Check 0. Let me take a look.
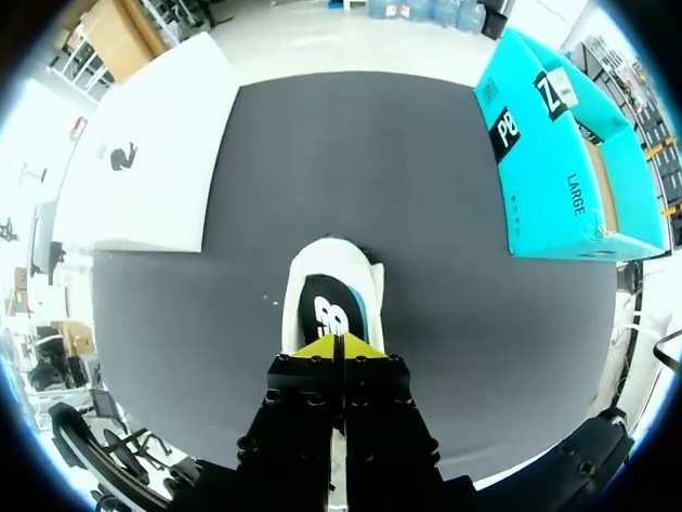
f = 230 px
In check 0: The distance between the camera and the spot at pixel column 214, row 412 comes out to 9.6 in.
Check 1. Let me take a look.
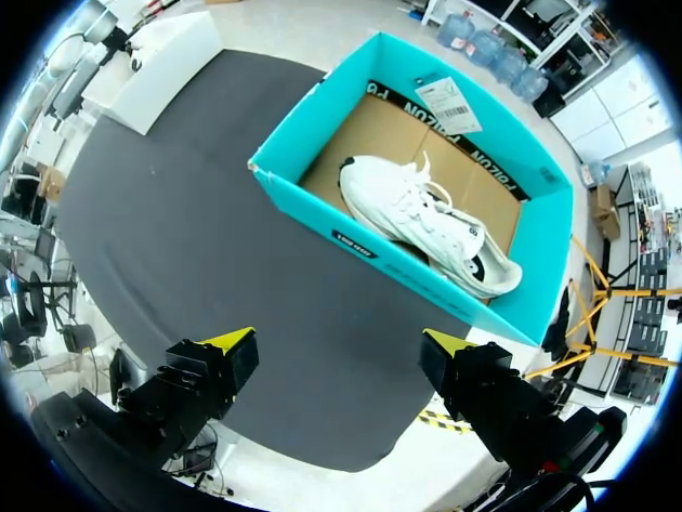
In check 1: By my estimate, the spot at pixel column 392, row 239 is 12.2 in from the camera.
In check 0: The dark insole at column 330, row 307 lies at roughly 6.9 in from the camera.
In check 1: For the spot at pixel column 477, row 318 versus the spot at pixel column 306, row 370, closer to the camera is the spot at pixel column 477, row 318.
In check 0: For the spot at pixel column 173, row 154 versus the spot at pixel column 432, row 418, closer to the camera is the spot at pixel column 173, row 154.
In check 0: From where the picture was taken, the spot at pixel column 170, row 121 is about 6.5 in away.
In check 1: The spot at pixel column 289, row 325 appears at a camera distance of 13.0 in.
